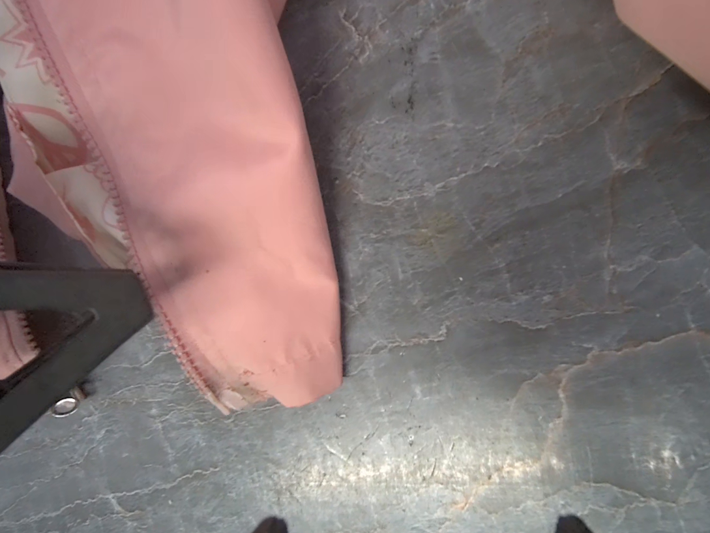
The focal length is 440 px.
**Question:** Is the distance from the camera to the spot at pixel column 629, row 368 greater than the distance to the spot at pixel column 96, row 181? Yes or no?
**Answer:** No

**Question:** What's the depth of the spot at pixel column 257, row 328 in this frame? Round it. Answer in a sentence.
**Answer:** The spot at pixel column 257, row 328 lies at roughly 19 cm from the camera.

**Question:** Please report the distance between the lens and the spot at pixel column 120, row 81. Round it. Answer in a sentence.
**Answer:** The camera sees the spot at pixel column 120, row 81 at a depth of 19 cm.

**Question:** Between the spot at pixel column 510, row 390 and the spot at pixel column 431, row 237, what's the distance? Round it. Answer in a sentence.
**Answer:** A straight line from the spot at pixel column 510, row 390 to the spot at pixel column 431, row 237 would be 7 cm long.

**Question:** What's the depth of the spot at pixel column 547, row 34 in this frame? Round it. Answer in a sentence.
**Answer:** Measured from the camera, the spot at pixel column 547, row 34 is 16 cm away.

